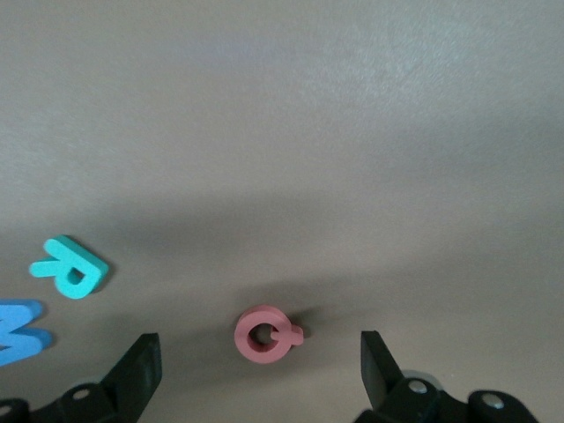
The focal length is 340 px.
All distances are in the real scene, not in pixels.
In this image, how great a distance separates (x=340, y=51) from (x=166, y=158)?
106 mm

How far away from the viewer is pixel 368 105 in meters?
0.176

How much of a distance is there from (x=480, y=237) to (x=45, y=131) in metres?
0.244

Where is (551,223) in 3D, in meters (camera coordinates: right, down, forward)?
(0.148, 0.006, 0.187)

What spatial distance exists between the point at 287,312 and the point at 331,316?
0.026 meters

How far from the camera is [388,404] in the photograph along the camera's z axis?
9.6cm

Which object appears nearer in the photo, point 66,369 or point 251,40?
point 251,40

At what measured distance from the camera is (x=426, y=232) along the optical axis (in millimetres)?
189

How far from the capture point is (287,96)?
0.577ft

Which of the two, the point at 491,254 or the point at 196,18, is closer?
the point at 196,18

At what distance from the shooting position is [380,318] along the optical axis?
7.81 inches

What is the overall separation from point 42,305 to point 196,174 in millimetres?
121

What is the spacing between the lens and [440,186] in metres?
0.184

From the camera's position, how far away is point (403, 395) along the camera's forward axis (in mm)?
101

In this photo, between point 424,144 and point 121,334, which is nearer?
point 424,144

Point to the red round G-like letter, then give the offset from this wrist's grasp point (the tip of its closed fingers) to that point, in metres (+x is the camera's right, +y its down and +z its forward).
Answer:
(267, 333), offset (0.001, 0.011, 0.037)

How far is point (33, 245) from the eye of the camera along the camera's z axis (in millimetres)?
191

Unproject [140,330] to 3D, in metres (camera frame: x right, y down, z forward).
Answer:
(-0.085, 0.069, 0.201)
